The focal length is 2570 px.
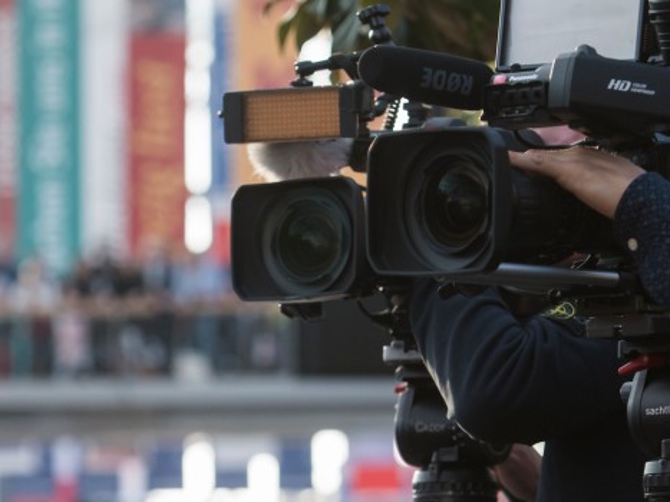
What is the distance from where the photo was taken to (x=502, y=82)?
3.04 metres

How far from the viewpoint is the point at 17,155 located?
857 inches

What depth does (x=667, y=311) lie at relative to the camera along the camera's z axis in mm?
3082

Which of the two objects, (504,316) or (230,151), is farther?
(230,151)

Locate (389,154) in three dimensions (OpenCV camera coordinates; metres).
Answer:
(0.06, -0.11, 3.05)

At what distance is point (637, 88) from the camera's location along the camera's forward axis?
298 cm

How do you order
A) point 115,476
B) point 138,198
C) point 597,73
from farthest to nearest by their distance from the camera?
point 138,198, point 115,476, point 597,73

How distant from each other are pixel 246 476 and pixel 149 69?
4645 millimetres

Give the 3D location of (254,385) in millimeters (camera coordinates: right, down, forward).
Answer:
(-614, 1025, 19601)

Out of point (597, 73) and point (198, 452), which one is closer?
point (597, 73)

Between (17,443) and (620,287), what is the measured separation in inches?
636

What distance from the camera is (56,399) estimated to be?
19396mm

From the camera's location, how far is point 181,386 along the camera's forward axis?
19.4 metres

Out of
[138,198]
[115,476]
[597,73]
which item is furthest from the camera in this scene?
[138,198]

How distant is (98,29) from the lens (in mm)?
21996

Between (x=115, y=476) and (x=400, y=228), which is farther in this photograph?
(x=115, y=476)

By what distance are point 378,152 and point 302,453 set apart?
16253 millimetres

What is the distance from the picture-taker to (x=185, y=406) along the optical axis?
1959cm

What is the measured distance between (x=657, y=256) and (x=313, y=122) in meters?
0.59

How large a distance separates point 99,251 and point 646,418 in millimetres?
16253

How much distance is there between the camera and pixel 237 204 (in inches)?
133

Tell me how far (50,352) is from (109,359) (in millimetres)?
461

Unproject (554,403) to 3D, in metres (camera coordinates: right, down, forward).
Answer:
(0.30, 0.21, 3.54)
